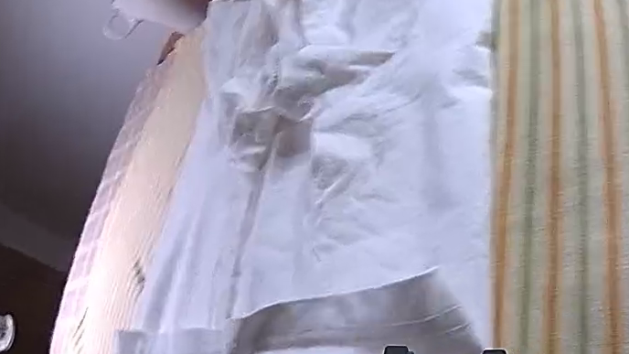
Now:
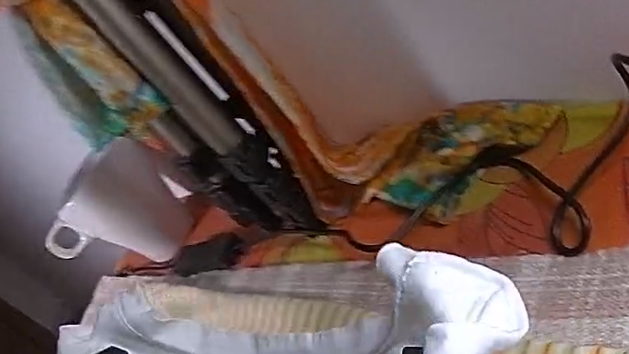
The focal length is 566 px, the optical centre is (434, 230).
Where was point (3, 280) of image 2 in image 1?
[17, 235]
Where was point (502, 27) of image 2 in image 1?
out of view
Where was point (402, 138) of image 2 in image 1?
out of view
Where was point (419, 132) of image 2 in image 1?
out of view
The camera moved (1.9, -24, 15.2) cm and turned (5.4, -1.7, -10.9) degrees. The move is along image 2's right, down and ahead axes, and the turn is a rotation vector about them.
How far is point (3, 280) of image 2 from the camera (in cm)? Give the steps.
Same point in image 1: (17, 235)
Lens distortion: too large to triangulate
Depth ≈ 130.6 cm
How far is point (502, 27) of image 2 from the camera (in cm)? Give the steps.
Same point in image 1: out of view, so can't triangulate
Depth ≈ 23.7 cm
